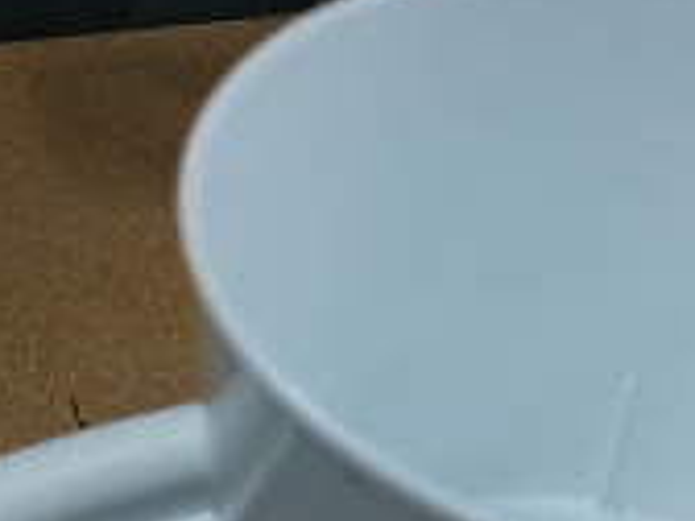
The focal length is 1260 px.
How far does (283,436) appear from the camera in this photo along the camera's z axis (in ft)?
0.22

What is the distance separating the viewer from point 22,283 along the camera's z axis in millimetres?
506

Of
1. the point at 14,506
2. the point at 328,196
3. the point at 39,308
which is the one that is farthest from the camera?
the point at 39,308

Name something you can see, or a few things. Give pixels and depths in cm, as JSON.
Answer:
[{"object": "cup", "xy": [610, 299], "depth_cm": 13.0}]

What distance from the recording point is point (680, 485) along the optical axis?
0.14 m

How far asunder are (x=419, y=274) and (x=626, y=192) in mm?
22

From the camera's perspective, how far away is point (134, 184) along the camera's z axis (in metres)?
0.57

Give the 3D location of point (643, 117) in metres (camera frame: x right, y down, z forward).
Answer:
(0.028, -0.013, 0.118)

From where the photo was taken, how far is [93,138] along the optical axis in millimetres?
600

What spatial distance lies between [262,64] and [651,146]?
0.04 metres

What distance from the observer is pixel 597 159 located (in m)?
0.12

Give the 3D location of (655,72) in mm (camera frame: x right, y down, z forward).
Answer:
(28, -17, 115)

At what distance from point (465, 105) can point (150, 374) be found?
36.1cm

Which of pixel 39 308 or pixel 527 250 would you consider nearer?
pixel 527 250

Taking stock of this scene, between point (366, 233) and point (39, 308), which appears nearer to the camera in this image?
point (366, 233)

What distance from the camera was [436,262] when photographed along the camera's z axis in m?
0.12

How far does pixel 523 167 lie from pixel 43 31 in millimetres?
606

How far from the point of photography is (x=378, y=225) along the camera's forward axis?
0.12 m
